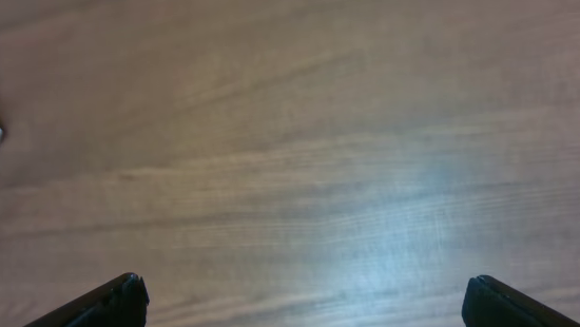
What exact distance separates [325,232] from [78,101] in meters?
0.464

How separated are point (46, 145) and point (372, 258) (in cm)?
51.8

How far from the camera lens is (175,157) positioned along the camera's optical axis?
0.447 m

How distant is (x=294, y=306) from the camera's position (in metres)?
0.326

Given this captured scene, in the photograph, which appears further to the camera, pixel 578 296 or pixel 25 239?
pixel 25 239

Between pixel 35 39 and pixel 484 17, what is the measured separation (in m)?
0.782

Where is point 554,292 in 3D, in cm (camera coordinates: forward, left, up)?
(26.4, -21.4, -10.5)

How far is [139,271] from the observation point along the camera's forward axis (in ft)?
1.300

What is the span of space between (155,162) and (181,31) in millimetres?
229

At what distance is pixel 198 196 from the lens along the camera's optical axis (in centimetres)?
41.2

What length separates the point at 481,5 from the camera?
394mm

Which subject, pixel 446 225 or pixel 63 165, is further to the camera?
pixel 63 165

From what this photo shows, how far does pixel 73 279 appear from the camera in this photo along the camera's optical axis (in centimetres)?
42.2

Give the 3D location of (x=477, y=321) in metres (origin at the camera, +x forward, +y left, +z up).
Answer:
(0.086, -0.049, -0.041)

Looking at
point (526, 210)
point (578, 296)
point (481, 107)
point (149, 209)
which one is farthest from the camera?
point (149, 209)

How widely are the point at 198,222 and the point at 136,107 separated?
0.733 feet

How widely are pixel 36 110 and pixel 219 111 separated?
14.08 inches

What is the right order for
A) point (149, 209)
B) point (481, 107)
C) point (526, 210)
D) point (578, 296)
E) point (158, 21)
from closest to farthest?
1. point (578, 296)
2. point (526, 210)
3. point (481, 107)
4. point (149, 209)
5. point (158, 21)

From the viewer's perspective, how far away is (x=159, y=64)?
21.04 inches

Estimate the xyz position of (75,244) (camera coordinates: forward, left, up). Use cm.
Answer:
(44.3, 27.2, -10.3)

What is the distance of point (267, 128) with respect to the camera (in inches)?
16.56

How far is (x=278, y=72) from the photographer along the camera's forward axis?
0.451 m
